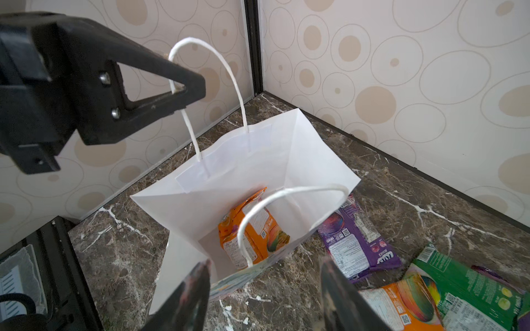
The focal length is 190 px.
<question>Distance-wise, which is closer to the fingertips: the purple snack packet at (361, 253) or the bag at (275, 154)?</question>
<answer>bag</answer>
<question>Along the gripper's pointing direction, how far is the fingertip plane from the orange packet at (265, 238)? I need it in metres. Digits only.</question>
<answer>0.203</answer>
<question>The gripper needs to line up with the orange packet at (265, 238); what side-to-side move does that take? I need it in metres. Digits only. Positive means right.</question>
<answer>0.006</answer>
